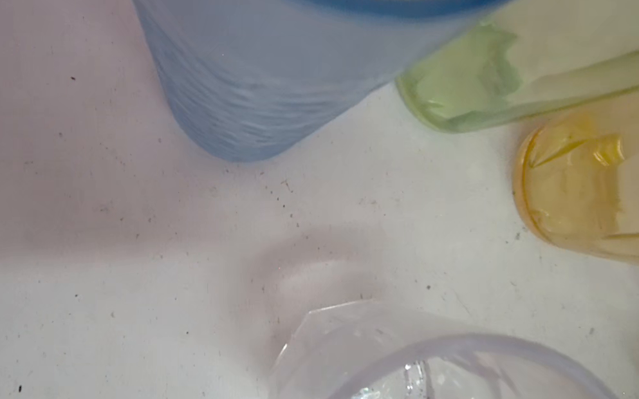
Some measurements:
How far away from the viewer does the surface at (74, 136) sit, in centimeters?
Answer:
Depth: 16.9 cm.
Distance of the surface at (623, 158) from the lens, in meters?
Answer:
The camera is 0.171 m from the surface at (623, 158).
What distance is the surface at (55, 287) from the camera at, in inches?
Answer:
6.3 in or so.
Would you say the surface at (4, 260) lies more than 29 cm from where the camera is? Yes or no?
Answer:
no
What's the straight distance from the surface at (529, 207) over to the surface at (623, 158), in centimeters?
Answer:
5.6 cm
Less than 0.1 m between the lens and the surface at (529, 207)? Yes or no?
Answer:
no
